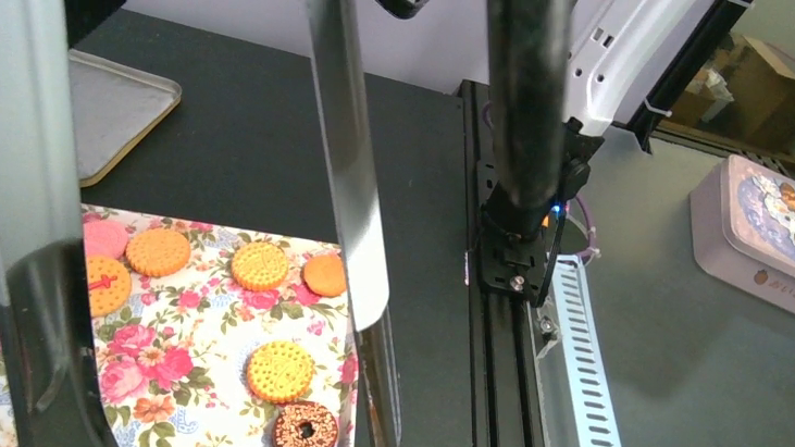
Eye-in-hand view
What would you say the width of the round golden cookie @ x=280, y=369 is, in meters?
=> 0.048 m
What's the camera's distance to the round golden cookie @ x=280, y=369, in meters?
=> 0.345 m
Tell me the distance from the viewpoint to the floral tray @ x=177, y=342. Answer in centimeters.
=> 35.0 cm
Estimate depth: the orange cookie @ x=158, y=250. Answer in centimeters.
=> 38.5 cm
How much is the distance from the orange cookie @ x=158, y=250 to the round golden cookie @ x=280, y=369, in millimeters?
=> 146 mm
